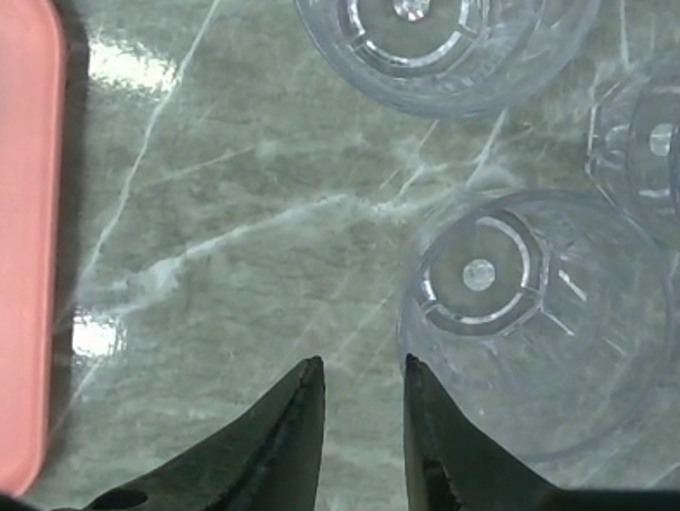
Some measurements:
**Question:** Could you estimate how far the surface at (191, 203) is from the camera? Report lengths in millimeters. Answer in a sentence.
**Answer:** From the viewpoint of this photo, the surface at (191, 203) is 275 mm away.

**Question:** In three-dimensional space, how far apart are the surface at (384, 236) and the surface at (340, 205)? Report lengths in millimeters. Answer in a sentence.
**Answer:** Going straight from the surface at (384, 236) to the surface at (340, 205) covers 22 mm.

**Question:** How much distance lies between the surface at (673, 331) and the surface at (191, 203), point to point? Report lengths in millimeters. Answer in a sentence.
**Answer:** A string stretched from the surface at (673, 331) to the surface at (191, 203) would measure 213 mm.

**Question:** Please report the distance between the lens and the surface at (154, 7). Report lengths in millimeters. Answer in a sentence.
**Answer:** From the viewpoint of this photo, the surface at (154, 7) is 260 mm away.

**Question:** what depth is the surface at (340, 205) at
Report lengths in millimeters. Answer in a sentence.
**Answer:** The surface at (340, 205) has a depth from the camera of 276 mm.

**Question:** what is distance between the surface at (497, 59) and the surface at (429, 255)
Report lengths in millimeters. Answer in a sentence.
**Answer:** The actual distance between the surface at (497, 59) and the surface at (429, 255) is close to 81 mm.

